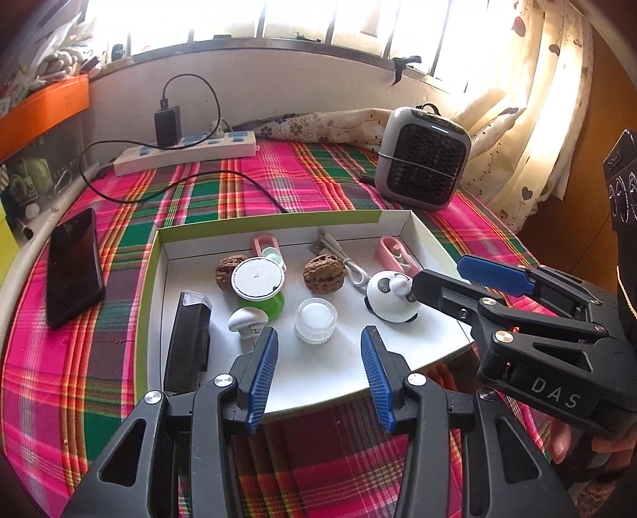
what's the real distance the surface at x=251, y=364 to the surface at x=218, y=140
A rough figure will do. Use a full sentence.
The distance separating the surface at x=251, y=364 and the surface at x=218, y=140 is roughly 385 mm.
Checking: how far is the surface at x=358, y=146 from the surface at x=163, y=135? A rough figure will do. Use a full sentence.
The vector from the surface at x=358, y=146 to the surface at x=163, y=135 has a length of 374 mm.
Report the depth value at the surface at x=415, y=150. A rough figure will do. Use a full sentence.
The surface at x=415, y=150 lies at roughly 260 mm from the camera.
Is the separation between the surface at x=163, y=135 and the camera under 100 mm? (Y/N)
N
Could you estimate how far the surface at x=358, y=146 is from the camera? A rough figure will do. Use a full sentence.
The range from the camera to the surface at x=358, y=146 is 460 mm.
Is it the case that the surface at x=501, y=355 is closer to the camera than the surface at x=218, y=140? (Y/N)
Y
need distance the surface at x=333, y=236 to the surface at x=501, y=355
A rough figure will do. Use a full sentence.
A string stretched from the surface at x=333, y=236 to the surface at x=501, y=355 would measure 182 mm.
